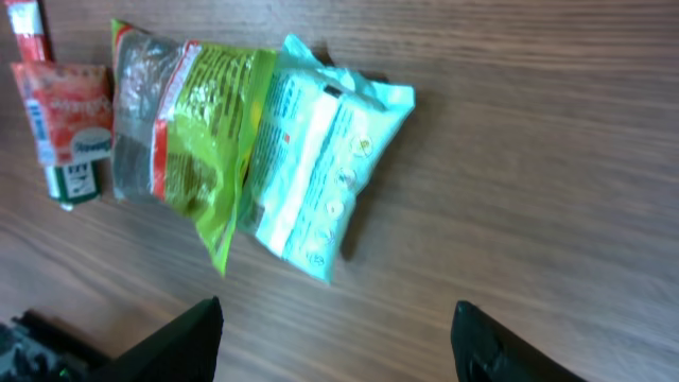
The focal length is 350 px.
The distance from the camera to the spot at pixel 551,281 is 7.1 in.
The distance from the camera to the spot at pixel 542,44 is 6.1 in.
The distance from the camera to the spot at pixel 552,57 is 6.1 in.
